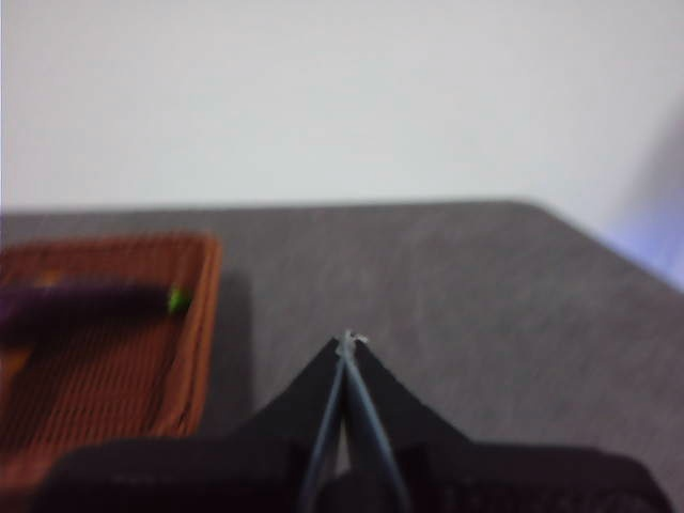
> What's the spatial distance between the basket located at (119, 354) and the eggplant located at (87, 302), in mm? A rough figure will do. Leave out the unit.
57
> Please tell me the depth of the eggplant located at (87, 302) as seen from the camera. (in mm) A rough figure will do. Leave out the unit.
333
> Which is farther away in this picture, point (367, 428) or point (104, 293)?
point (104, 293)
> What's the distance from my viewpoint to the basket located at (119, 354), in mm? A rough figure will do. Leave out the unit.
370
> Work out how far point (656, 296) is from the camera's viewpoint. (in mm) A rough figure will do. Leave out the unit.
501
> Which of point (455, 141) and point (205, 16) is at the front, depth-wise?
point (205, 16)
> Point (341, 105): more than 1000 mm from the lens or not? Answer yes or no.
No
